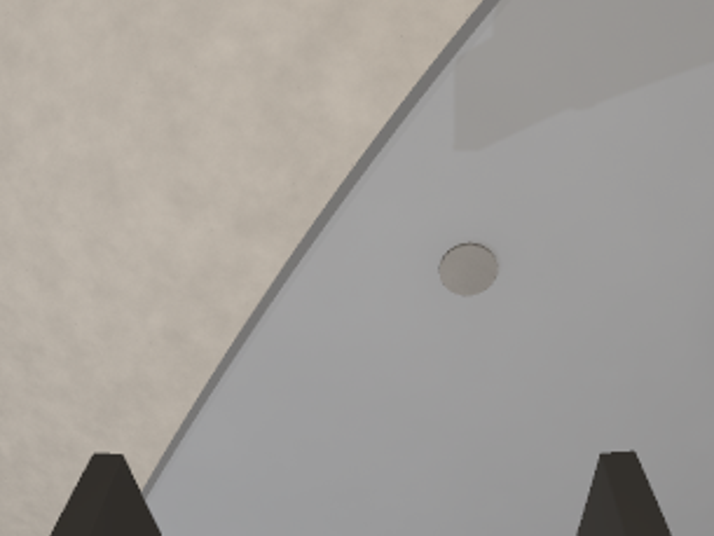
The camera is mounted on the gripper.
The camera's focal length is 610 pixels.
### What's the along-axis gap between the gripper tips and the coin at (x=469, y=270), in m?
Looks like 0.107 m.

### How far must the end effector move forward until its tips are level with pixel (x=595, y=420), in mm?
110 mm in the pointing direction.

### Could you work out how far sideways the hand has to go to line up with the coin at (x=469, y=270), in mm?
28 mm right to line up with the coin at (x=469, y=270).

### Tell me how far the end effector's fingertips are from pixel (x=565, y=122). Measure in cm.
12.8 cm away.

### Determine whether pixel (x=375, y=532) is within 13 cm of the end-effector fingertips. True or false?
False.

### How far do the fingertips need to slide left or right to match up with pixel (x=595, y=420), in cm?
Best guess: 8.4 cm right.

